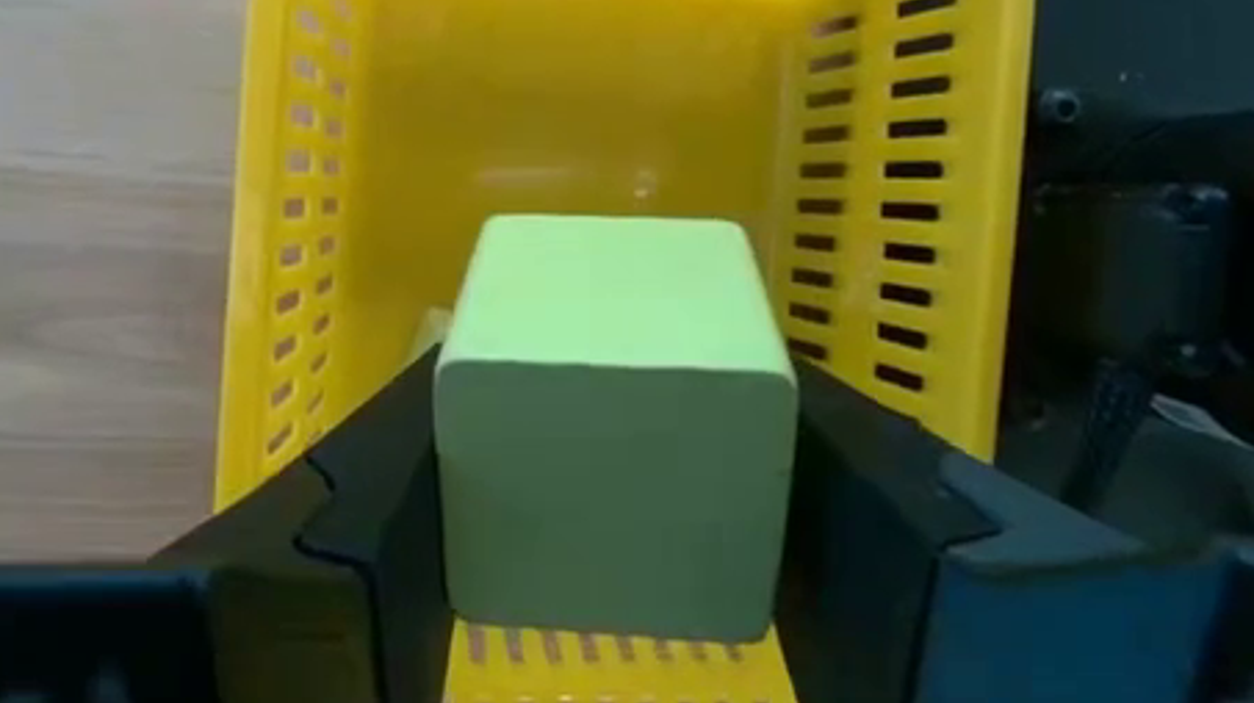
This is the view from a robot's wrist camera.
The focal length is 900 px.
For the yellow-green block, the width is 3.0 cm.
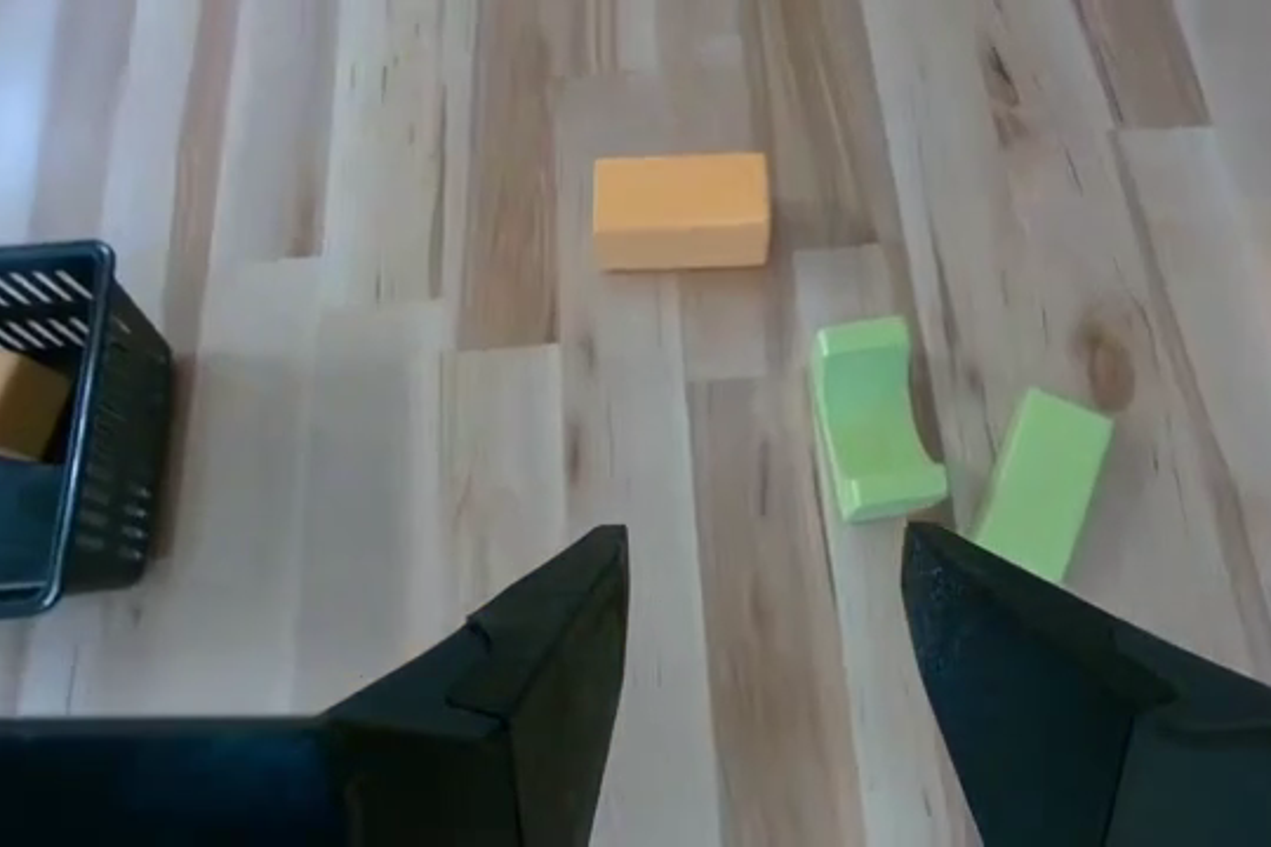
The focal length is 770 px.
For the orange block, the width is 3.9 cm.
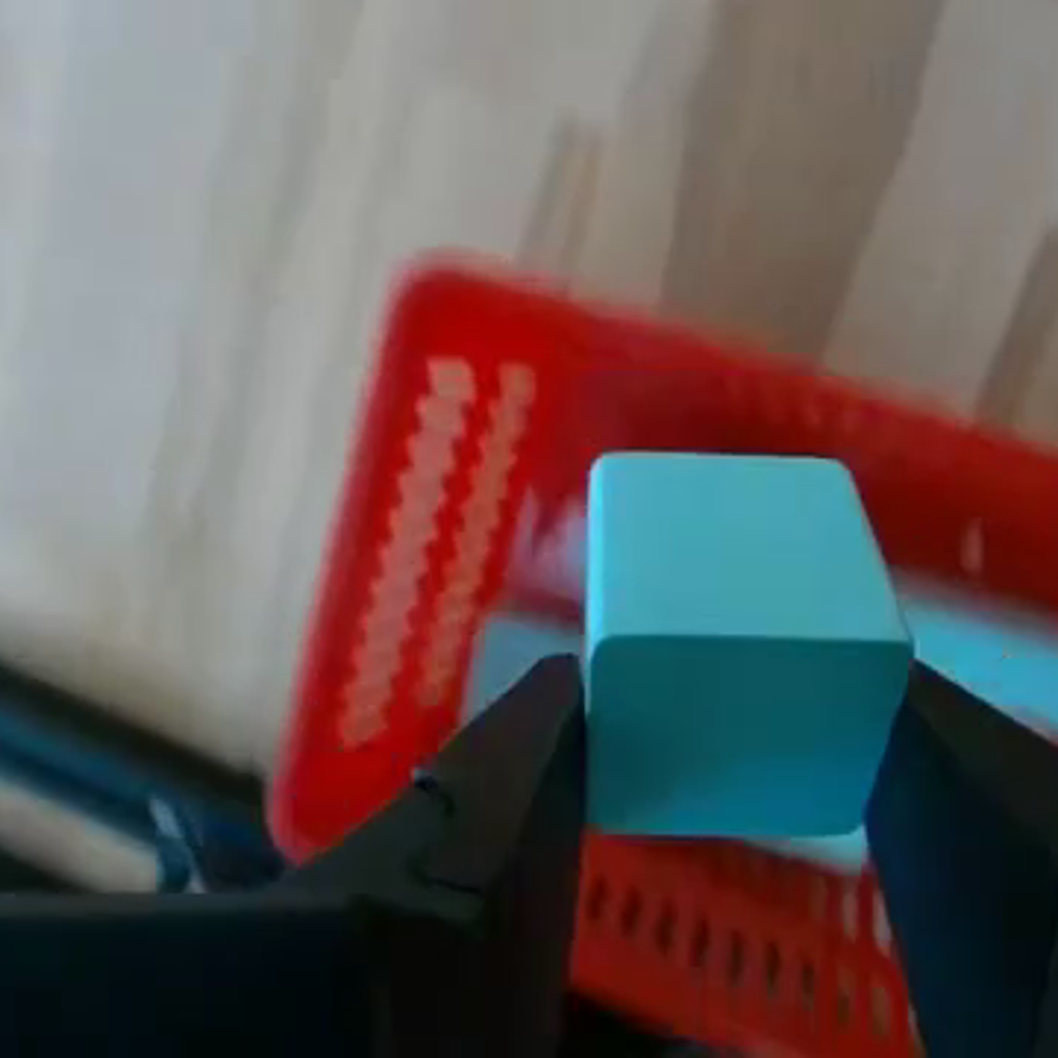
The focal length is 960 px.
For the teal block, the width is 2.9 cm.
